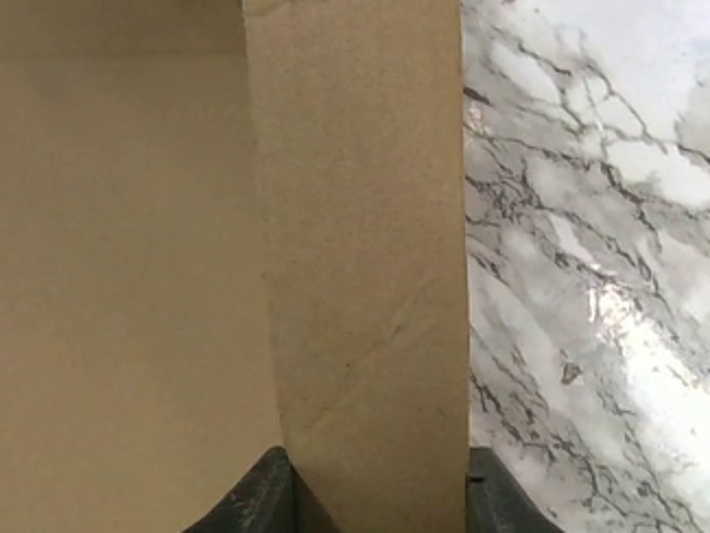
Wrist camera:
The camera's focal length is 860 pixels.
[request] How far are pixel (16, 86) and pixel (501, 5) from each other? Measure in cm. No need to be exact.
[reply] The segment joining pixel (16, 86) and pixel (501, 5) has a length of 14 cm.
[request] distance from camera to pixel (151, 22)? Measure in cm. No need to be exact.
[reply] The camera sees pixel (151, 22) at a depth of 25 cm.
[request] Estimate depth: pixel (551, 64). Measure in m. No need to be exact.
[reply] Looking through the camera, pixel (551, 64) is about 0.24 m away.
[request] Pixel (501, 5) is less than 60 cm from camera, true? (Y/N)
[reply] Y
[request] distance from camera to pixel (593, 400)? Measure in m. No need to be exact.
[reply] The camera is separated from pixel (593, 400) by 0.25 m.
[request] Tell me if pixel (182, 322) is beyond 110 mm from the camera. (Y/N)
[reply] Y
